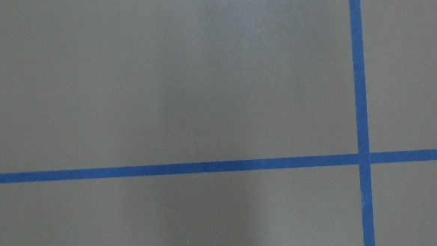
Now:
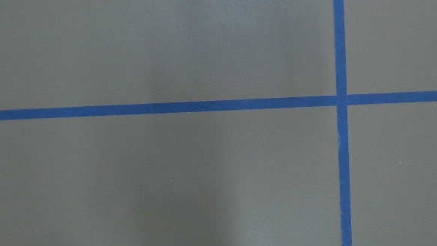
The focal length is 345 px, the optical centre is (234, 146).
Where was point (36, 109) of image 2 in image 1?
[55, 171]
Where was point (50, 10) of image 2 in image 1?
[67, 73]
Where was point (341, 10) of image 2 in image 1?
[360, 65]
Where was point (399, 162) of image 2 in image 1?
[427, 223]
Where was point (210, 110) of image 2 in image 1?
[227, 170]
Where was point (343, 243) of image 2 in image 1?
out of view
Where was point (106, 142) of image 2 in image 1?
[123, 204]
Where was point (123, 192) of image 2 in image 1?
out of view
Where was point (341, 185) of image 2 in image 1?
out of view
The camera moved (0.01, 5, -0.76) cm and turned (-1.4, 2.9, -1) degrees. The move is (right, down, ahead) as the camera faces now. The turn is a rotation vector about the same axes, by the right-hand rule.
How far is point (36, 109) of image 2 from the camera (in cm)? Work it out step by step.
In image 1: (55, 171)
Lens distortion: small
Without the rotation = (55, 171) rotated by (1.4, -2.9, 1) degrees = (32, 160)
Parallax in y = 160 - 109 = 51 px
Pixels from centre = 160 - 146 = 14 px
Depth = (focal length * move down - pixels from centre * move ahead) / parallax = (345 * 5 - 14 * (-0.76)) / 51 = (1725 - (-10.64)) / 51 = 1735.64 / 51 = 34.0 cm
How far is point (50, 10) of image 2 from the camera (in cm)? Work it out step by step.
In image 1: (67, 73)
Lens distortion: small
Without the rotation = (67, 73) rotated by (1.4, -2.9, 1) degrees = (45, 59)
Parallax in y = 59 - 10 = 49 px
Pixels from centre = 59 - 146 = -87 px
Depth = (focal length * move down - pixels from centre * move ahead) / parallax = (345 * 5 - (-87) * (-0.76)) / 49 = (1725 - 66.12) / 49 = 1658.88 / 49 = 33.9 cm
